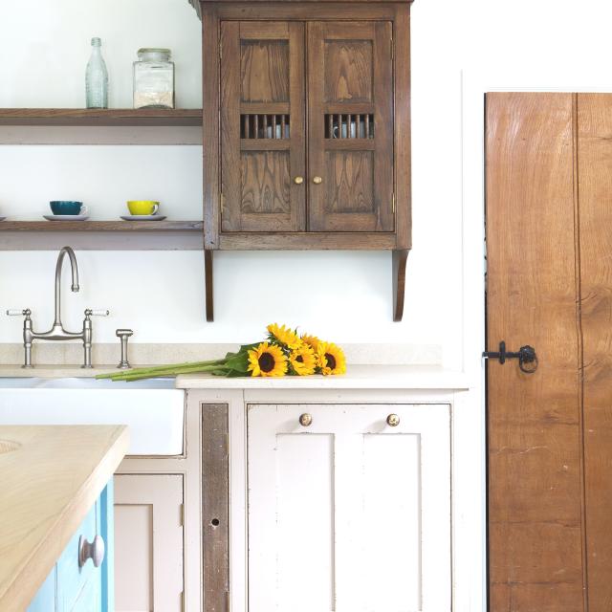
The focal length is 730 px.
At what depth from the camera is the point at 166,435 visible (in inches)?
80.9

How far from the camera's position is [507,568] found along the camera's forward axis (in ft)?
8.35

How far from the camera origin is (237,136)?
227cm

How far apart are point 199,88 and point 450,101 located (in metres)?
0.90

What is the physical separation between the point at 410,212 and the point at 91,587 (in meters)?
1.53

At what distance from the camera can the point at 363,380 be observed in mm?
2070

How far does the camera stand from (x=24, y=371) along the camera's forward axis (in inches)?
95.7

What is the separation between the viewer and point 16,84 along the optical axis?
2594 mm

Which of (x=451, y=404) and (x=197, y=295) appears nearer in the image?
(x=451, y=404)

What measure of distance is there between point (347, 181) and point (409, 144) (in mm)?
222

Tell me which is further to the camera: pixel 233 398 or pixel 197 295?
pixel 197 295

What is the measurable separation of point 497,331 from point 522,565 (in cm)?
81

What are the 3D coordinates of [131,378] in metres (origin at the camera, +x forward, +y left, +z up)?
(2.19, 0.52, -0.22)

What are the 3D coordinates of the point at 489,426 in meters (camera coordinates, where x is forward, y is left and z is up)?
(2.56, -0.64, -0.42)

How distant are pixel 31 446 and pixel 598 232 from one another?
2.11 m

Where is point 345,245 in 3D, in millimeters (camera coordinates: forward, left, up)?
(2305, -124, 190)

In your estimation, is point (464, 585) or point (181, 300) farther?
point (181, 300)

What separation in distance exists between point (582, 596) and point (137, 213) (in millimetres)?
2006

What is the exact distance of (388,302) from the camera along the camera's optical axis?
262cm

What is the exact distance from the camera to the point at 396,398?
209 centimetres

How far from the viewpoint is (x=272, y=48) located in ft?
7.52
